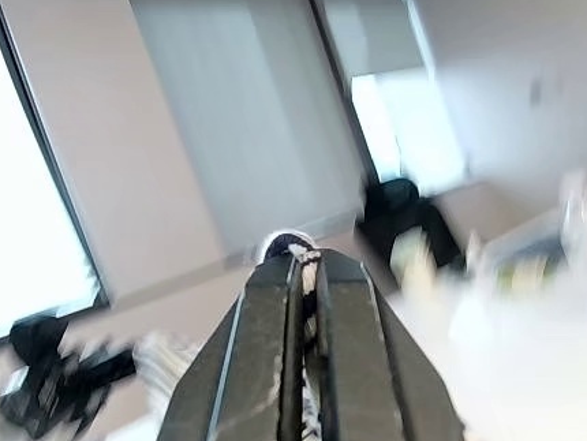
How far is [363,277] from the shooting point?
75 millimetres

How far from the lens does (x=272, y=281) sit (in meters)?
0.075

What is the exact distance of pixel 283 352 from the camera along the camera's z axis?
6.2 cm

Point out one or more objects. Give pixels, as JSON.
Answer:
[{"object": "little striped cloth", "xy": [290, 247]}]

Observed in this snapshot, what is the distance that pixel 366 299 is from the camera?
69 millimetres

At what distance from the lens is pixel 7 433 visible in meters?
0.375

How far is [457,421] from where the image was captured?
0.057 m
